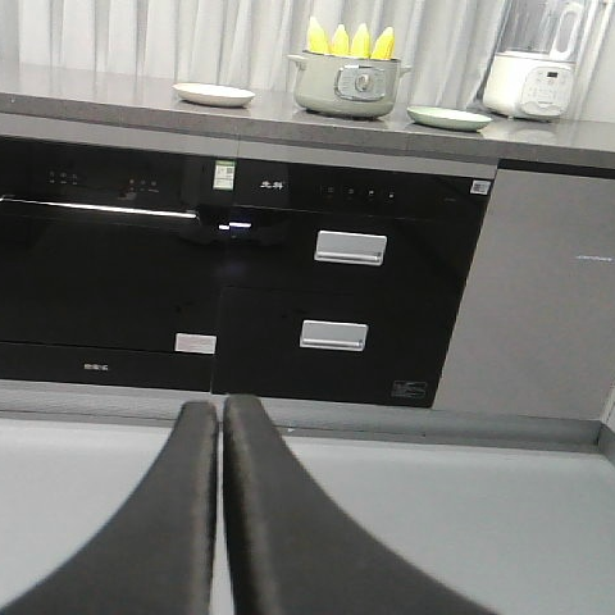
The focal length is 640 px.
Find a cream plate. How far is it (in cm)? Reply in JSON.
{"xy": [214, 92], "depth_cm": 155.6}
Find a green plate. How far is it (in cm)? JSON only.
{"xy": [449, 118], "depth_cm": 144.1}
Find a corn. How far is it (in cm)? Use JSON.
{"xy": [341, 44], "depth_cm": 157.8}
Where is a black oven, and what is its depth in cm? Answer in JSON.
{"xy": [90, 256], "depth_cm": 147.5}
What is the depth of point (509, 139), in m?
1.443
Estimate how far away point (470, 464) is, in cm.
164.9
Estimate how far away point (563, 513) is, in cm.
150.6
